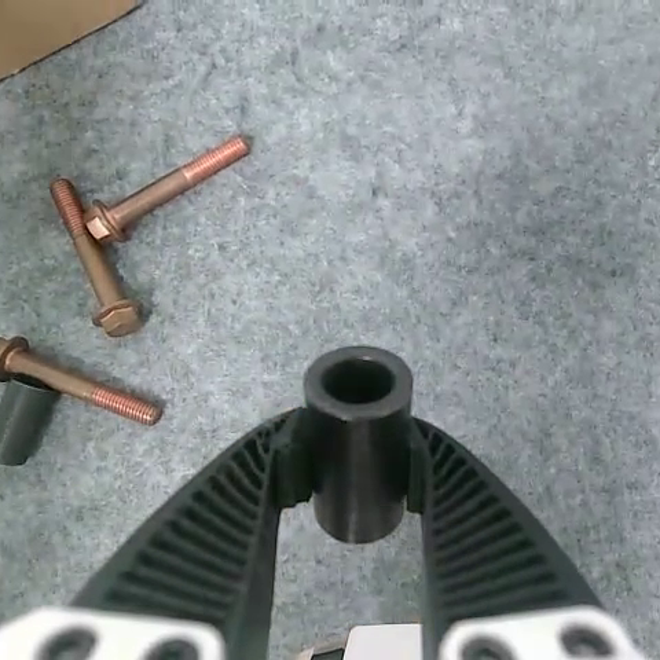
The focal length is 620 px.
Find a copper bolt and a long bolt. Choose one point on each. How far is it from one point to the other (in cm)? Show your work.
Copper bolt: at (106, 220), depth ≈ 26.0 cm
Long bolt: at (118, 315), depth ≈ 25.6 cm
Difference across the image ≈ 4.0 cm
Depth difference = 26.0 − 25.6 = 0.4 cm
Straight-line distance = √(difference across the image² + depth difference²) = √(4.0² + 0.4²) = 4.0 cm
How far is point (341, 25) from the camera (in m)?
0.279
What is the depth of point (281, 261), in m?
0.271
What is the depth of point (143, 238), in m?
0.275
